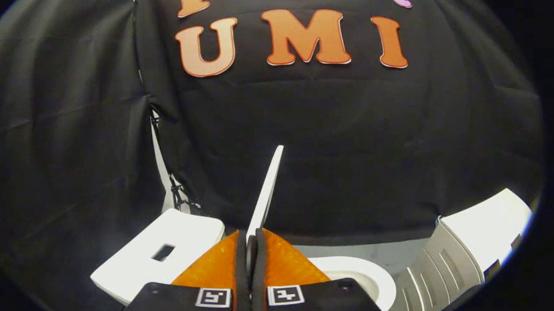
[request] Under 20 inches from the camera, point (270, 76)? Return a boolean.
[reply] false
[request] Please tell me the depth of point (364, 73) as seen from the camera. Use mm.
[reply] 817
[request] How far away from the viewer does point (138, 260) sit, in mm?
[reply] 302
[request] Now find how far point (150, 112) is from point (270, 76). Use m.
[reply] 0.762
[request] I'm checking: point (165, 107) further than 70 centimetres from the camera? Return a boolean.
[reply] true
